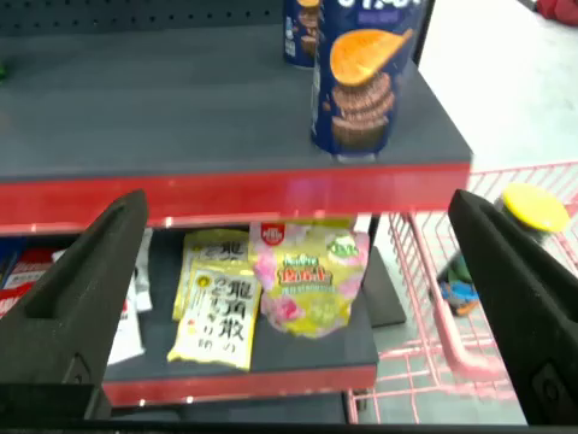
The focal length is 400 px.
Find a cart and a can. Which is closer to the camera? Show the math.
Cart: pixel (466, 374), depth ≈ 40.4 cm
Can: pixel (367, 29), depth ≈ 23.9 cm
Compare the depths: 23.9 < 40.4
Closer to the camera: can
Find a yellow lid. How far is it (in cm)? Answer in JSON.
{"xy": [534, 205], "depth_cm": 44.3}
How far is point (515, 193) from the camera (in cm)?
45.4
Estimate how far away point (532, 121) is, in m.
1.98
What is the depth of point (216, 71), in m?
0.43
